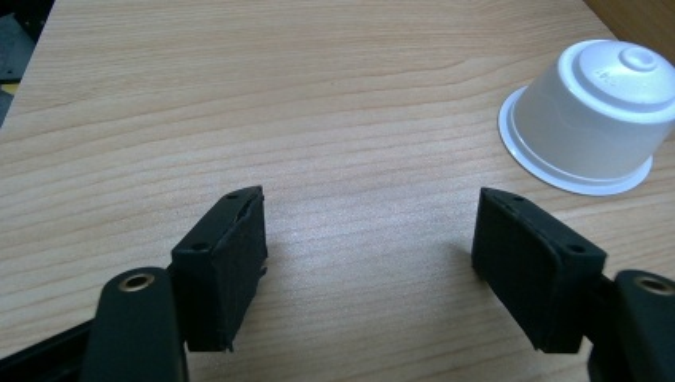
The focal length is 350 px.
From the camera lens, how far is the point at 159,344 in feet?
0.159

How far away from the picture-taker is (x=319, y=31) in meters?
0.160

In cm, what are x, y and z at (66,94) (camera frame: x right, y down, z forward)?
(-11.1, -3.9, 14.0)

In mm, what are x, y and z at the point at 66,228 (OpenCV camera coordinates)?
(-88, 12, 111)

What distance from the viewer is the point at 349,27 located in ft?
0.530

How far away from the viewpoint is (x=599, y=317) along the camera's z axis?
0.058m

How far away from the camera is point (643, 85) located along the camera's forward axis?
99mm

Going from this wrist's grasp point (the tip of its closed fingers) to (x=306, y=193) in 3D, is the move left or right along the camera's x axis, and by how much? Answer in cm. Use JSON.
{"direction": "left", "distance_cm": 2.0}

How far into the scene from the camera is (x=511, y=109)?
0.439ft

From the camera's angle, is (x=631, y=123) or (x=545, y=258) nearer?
(x=545, y=258)

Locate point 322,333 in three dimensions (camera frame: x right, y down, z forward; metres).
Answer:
(-0.004, 0.040, 0.096)

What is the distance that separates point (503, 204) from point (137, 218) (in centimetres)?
10.9

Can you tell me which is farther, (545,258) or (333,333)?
(333,333)

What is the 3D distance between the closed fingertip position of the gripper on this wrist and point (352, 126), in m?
0.038

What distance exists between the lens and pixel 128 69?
0.147 m

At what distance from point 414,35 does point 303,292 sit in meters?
0.125

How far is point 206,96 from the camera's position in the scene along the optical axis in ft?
0.458

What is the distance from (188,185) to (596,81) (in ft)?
0.436

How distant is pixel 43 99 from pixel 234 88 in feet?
0.251

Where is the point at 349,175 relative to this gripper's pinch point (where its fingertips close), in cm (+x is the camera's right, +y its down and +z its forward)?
(-0.5, -1.3, 0.8)

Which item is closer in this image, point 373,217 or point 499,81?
point 373,217

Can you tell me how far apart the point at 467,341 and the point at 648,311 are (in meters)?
0.052

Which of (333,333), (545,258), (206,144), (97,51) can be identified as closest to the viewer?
(545,258)

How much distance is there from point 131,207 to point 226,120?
0.151 feet

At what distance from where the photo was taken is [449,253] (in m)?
0.108

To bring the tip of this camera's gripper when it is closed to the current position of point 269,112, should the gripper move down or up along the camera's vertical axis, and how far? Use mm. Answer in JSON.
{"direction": "up", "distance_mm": 39}

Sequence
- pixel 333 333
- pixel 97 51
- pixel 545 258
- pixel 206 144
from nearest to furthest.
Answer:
1. pixel 545 258
2. pixel 333 333
3. pixel 206 144
4. pixel 97 51
